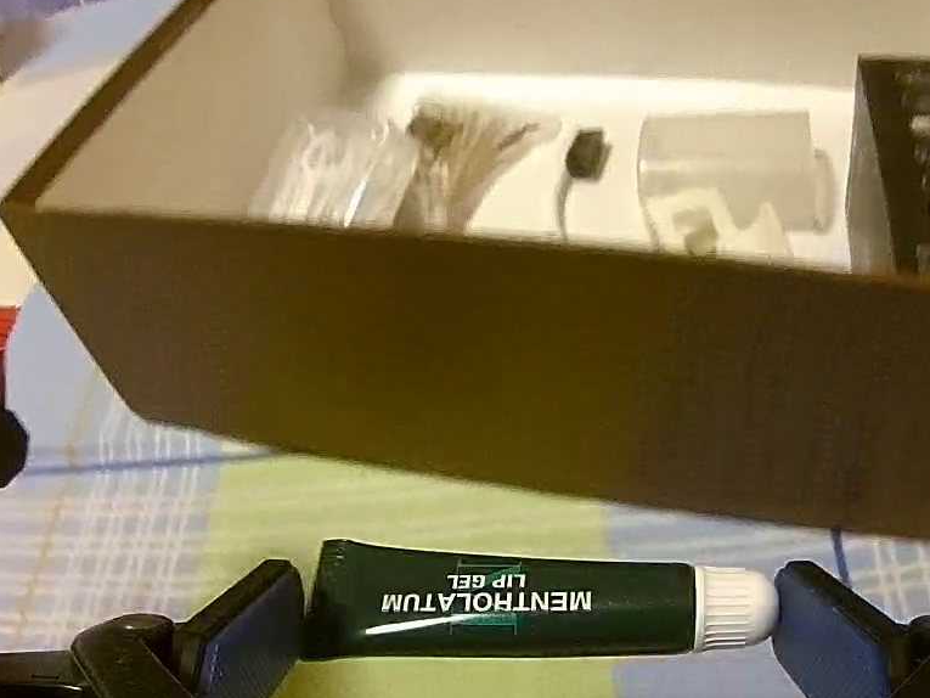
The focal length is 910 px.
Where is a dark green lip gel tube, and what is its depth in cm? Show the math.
Location: (375, 600)
Opposite edges: (540, 559), (540, 656)
Apparent span = 656 - 559 = 97 px
Real span ≈ 1.5 cm
Depth = focal length * real span / apparent span = 910 * 1.5 / 97 = 14.1 cm
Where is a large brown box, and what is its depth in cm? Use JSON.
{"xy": [612, 369], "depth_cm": 24.4}
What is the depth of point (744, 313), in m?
0.214
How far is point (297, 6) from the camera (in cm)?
43.3
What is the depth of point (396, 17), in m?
0.459
